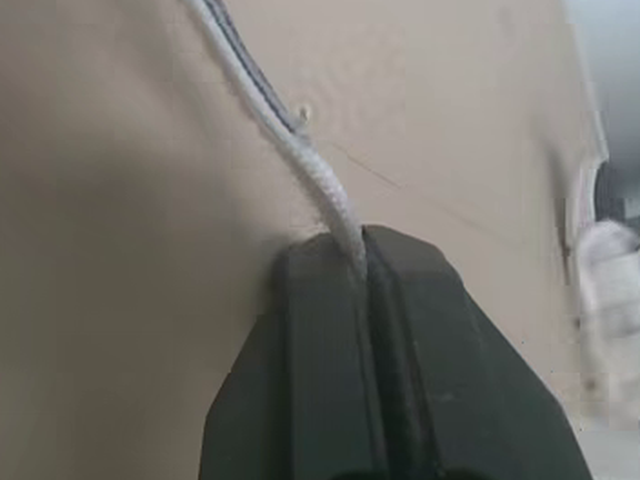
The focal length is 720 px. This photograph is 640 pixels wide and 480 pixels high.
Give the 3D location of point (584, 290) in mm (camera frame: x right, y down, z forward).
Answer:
(146, 28, 402)

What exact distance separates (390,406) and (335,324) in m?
0.010

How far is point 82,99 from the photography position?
0.089m

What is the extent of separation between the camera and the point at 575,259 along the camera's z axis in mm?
408

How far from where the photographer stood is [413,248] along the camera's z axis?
0.083 m

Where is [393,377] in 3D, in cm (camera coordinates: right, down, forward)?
(0.7, 1.3, 6.6)

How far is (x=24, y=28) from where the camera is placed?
8.6 cm

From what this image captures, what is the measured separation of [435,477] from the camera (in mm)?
58

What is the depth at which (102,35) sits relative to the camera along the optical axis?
9.3 cm

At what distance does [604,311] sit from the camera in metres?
0.393

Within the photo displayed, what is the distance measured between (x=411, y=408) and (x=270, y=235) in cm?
5.1

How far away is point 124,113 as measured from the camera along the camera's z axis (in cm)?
9.3
